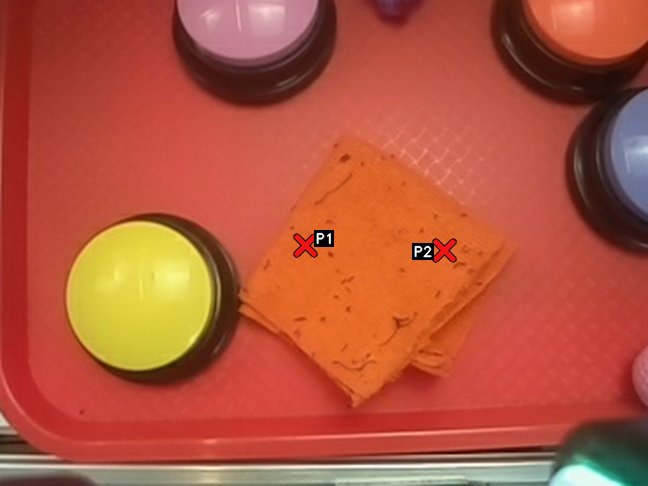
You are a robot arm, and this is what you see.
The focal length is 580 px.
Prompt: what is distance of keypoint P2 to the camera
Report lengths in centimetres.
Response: Around 30 centimeters.

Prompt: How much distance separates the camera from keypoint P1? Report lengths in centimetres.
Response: Estimated at 32 centimeters.

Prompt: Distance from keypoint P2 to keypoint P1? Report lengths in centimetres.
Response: Around 7 centimeters, point to point.

